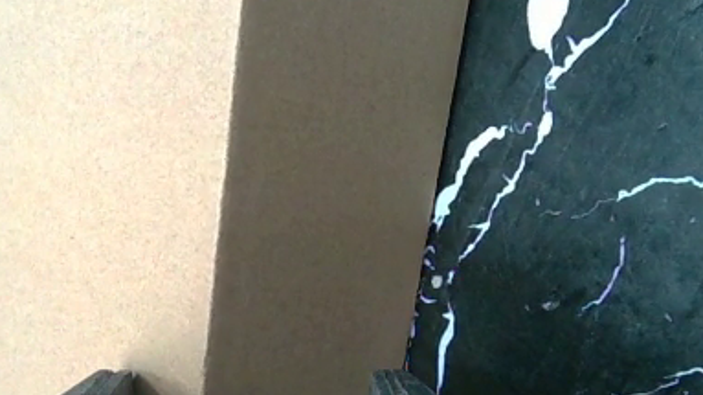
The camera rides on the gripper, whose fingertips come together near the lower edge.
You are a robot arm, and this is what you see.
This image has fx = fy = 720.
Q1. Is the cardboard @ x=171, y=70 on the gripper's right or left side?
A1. Left

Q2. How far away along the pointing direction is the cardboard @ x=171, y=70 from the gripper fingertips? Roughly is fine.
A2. 3 cm

